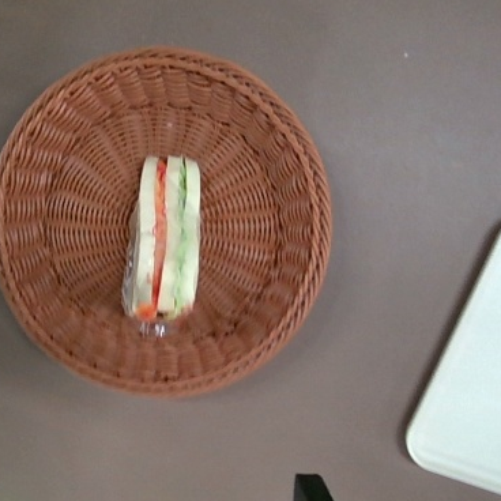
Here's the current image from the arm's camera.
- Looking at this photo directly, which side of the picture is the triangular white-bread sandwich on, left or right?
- left
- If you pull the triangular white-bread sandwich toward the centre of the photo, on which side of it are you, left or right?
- right
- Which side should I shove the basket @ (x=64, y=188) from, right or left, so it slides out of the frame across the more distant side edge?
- left
